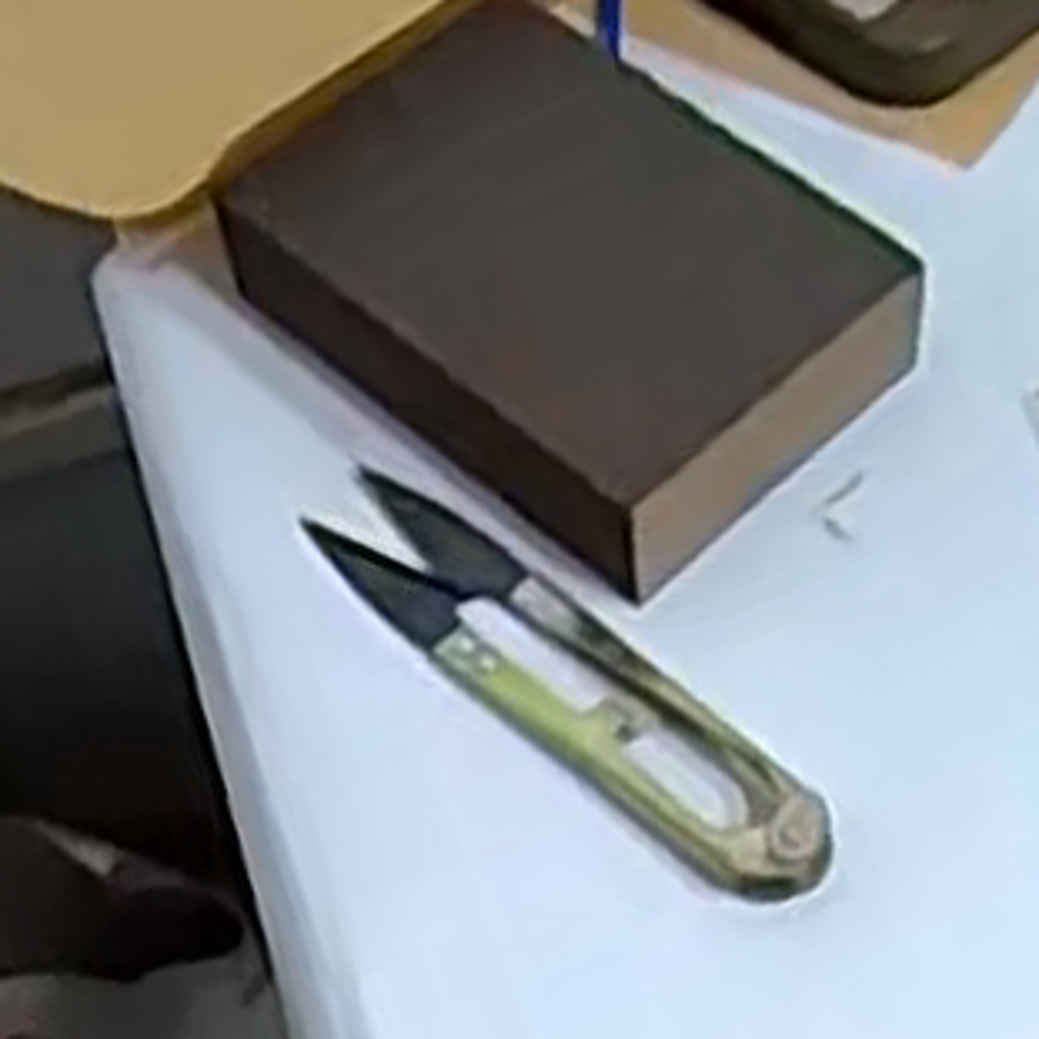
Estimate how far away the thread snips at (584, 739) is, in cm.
37.8
